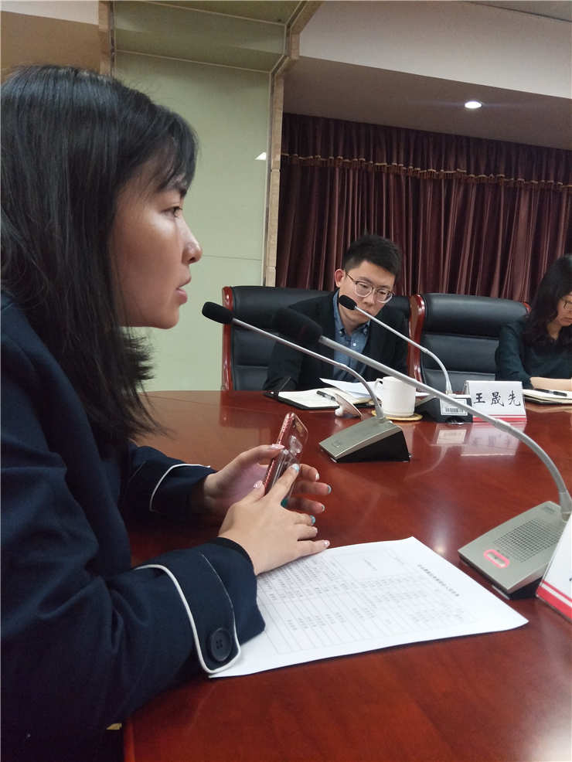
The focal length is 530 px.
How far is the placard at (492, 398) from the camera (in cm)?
135.2
